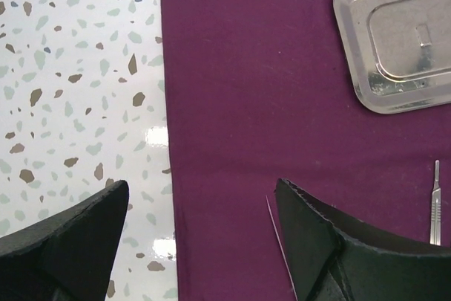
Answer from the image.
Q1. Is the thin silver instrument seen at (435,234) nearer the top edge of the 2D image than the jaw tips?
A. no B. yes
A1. A. no

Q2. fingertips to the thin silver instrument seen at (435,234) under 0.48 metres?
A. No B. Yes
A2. B. Yes

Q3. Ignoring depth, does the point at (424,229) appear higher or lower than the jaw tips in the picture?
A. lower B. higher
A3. A. lower

